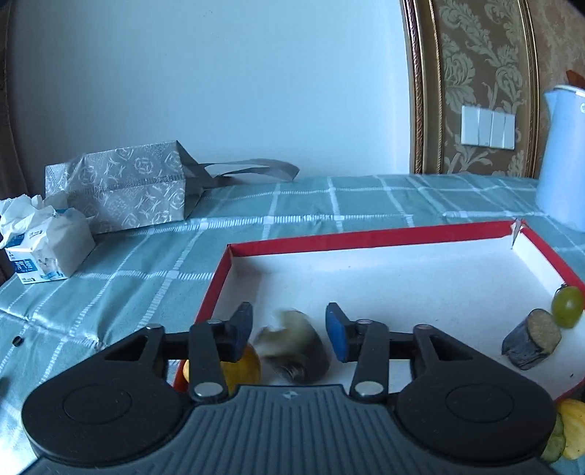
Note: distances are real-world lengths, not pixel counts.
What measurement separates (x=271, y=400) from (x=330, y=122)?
0.62 meters

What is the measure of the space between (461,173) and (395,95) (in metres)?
0.24

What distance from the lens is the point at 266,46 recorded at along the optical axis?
49.6cm

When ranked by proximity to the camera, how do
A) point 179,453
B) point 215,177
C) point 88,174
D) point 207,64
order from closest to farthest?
1. point 179,453
2. point 88,174
3. point 215,177
4. point 207,64

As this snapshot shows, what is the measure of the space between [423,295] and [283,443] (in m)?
0.20

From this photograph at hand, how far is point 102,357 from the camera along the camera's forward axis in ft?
0.21

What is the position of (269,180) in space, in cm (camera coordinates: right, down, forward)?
(-3.7, -11.3, 48.3)

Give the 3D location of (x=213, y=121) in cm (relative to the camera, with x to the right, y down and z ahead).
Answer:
(-18.2, -29.1, 59.0)

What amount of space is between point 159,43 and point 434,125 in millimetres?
679

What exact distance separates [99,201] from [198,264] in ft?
0.77

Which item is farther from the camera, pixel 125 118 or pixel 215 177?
pixel 125 118

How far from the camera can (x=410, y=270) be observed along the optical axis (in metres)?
0.23

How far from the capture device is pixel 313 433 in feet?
0.15

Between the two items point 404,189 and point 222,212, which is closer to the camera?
point 222,212

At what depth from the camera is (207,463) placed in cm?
3.7

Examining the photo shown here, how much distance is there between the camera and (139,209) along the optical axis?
1.192 ft

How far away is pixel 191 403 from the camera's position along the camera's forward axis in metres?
0.06

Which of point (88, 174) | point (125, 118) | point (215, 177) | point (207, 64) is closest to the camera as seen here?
point (88, 174)

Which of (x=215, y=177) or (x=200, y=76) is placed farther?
(x=200, y=76)

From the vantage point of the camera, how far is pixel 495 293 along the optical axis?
19.0 centimetres

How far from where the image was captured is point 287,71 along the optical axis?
0.52m

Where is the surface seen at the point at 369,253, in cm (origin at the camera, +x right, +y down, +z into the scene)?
(7.4, 0.9, 24.8)

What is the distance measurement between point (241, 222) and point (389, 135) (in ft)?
1.43
